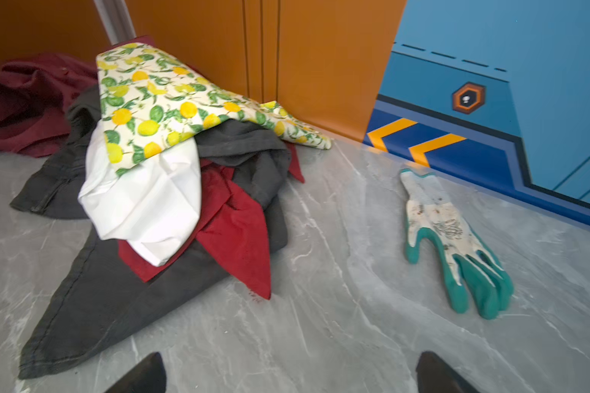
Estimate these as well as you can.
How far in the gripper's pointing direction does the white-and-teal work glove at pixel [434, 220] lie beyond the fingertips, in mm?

266mm along the approach axis.

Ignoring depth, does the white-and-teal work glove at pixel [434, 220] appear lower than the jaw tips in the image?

No.

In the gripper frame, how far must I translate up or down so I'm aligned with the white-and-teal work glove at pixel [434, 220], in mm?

It's 82mm down in the gripper's frame.

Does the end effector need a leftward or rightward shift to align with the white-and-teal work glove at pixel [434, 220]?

That's right.

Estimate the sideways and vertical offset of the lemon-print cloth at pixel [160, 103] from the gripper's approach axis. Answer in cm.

You'd move 15.5cm to the left and 6.4cm up.

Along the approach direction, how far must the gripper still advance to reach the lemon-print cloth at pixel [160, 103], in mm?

Approx. 281mm.

